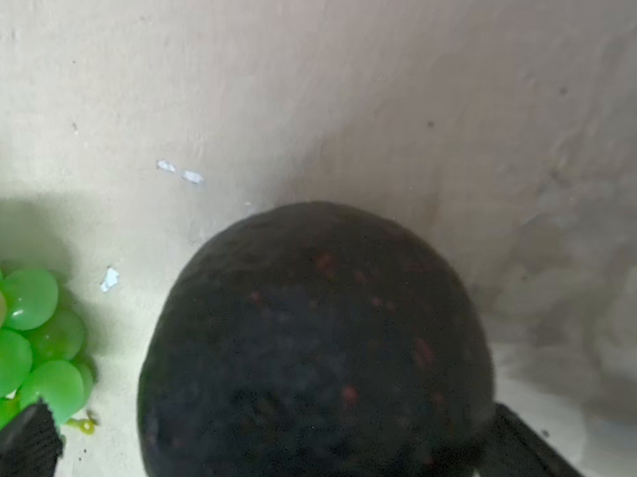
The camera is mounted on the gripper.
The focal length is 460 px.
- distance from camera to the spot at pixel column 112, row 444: 17.9cm.
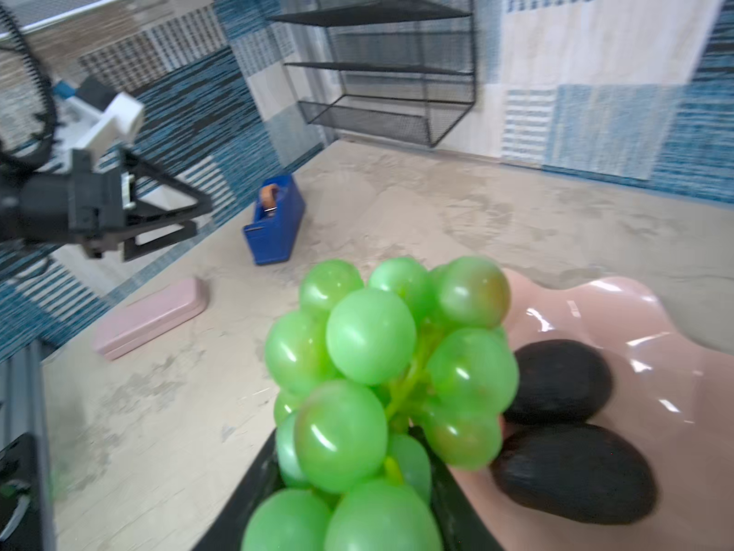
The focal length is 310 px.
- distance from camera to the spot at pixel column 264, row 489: 6.8cm.
